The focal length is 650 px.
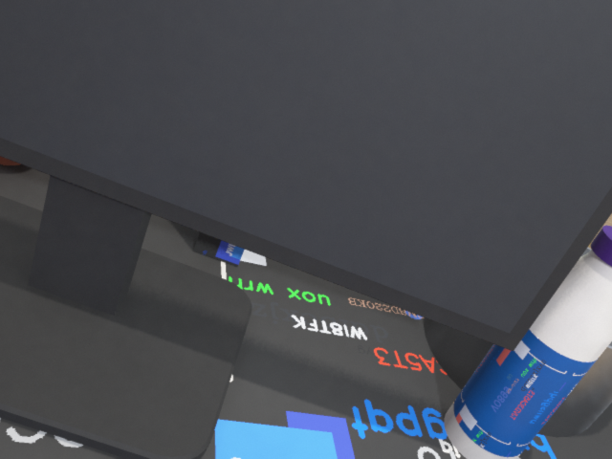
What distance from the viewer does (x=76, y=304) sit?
1.364ft

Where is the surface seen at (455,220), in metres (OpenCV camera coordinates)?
(0.081, -0.005, 0.348)

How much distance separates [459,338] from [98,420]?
0.272m

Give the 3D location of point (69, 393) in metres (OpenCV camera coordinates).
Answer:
(-0.128, 0.089, 0.359)

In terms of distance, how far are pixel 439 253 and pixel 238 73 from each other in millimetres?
145

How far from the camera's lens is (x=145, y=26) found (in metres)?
0.316

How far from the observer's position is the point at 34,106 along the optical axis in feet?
1.128

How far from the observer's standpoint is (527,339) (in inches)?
15.63

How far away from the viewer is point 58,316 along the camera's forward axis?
40.3cm

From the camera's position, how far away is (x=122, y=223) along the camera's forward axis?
0.384 meters

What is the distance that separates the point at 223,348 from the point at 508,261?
0.192 meters

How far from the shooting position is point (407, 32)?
0.303 m

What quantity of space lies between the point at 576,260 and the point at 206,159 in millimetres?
209

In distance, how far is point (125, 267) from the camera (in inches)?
15.73

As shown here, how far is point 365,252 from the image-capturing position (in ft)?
1.194

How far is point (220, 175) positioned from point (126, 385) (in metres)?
0.133

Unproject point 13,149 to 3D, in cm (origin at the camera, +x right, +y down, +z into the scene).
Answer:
(-15.6, -4.3, 35.8)
